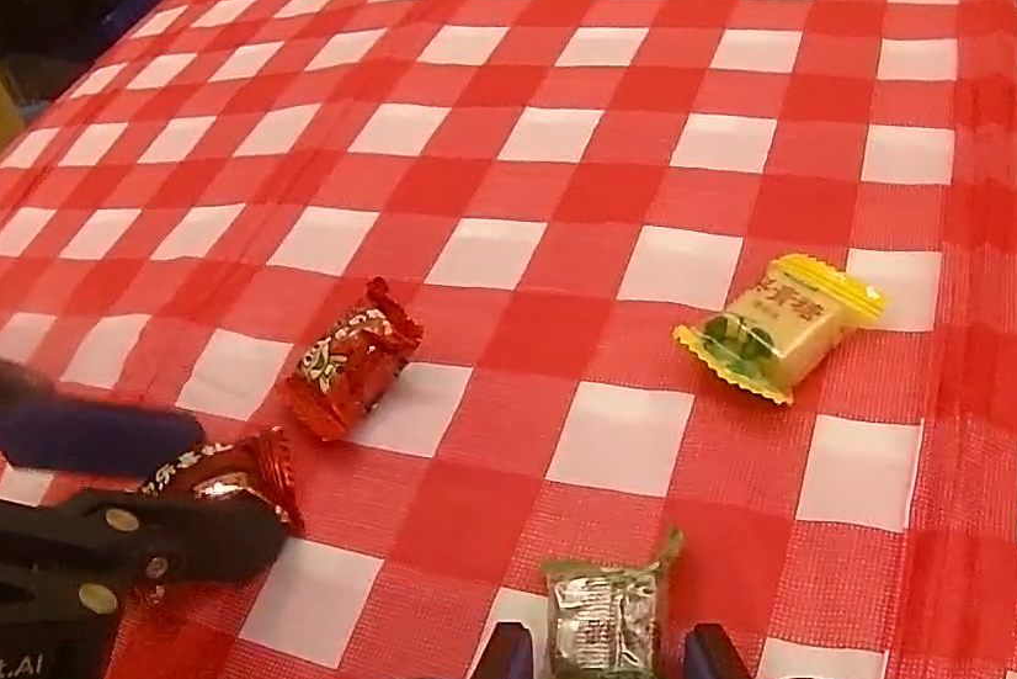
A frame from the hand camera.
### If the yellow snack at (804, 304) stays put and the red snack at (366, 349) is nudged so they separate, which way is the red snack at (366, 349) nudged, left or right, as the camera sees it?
Left.

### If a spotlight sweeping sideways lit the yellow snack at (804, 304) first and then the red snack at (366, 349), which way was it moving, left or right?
Left.

